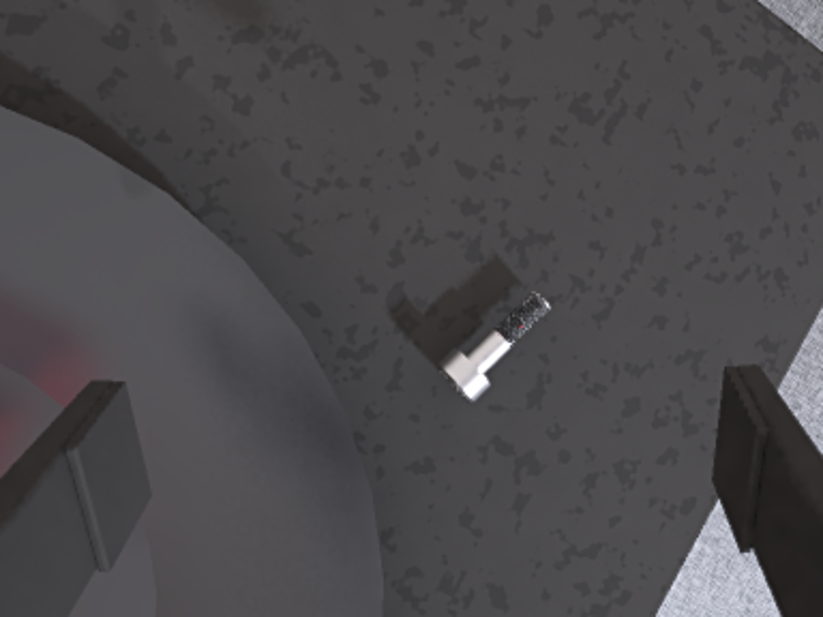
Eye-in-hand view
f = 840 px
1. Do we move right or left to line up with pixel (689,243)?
right
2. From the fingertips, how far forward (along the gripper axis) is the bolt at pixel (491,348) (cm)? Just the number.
5.0
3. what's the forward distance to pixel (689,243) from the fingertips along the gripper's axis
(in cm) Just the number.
7.7
